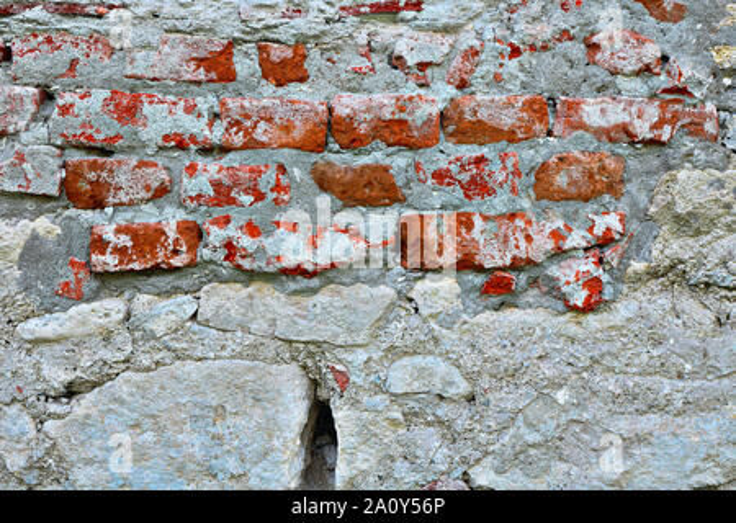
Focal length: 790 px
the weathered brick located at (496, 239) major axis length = 0.26 m
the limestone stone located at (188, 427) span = 0.30 m
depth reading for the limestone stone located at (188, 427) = 0.93 m
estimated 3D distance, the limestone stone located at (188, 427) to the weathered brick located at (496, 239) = 0.42 m
